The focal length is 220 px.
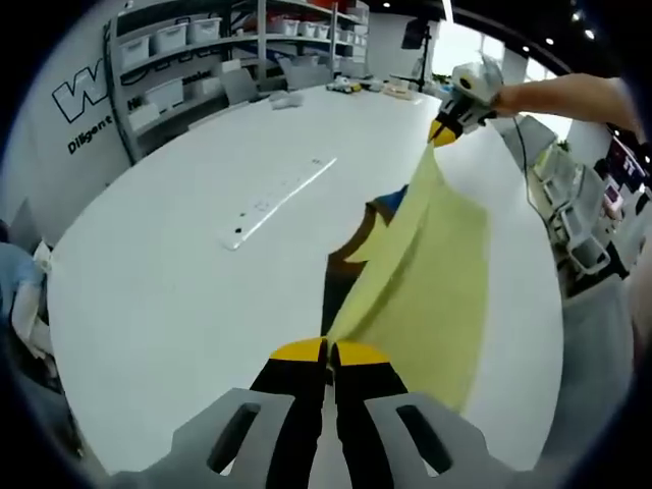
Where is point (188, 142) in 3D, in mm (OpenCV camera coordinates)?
(-454, -326, 529)

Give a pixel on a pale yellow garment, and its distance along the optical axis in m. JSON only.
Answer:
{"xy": [433, 280], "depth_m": 0.249}

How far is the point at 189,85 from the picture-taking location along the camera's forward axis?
1360 millimetres

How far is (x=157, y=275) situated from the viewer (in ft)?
0.766

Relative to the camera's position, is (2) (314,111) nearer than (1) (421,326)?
No

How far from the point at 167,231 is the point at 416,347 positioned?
0.394 metres

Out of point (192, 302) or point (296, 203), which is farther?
point (296, 203)

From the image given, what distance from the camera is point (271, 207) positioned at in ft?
1.078

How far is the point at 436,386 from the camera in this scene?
0.167 m

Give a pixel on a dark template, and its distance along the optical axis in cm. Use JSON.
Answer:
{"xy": [341, 274], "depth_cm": 25.3}

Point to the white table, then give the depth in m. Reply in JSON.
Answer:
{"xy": [183, 274], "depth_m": 0.240}

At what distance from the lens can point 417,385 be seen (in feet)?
0.555

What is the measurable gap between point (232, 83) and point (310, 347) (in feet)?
7.210

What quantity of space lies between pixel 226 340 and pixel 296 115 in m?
0.705

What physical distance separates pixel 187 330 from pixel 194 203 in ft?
0.778

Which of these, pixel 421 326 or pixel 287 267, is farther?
pixel 287 267

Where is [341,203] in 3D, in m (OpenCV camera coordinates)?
(0.018, -0.065, 0.341)

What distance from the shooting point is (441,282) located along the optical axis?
248 millimetres

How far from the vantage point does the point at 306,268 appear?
10.25 inches

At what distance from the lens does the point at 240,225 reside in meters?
0.301
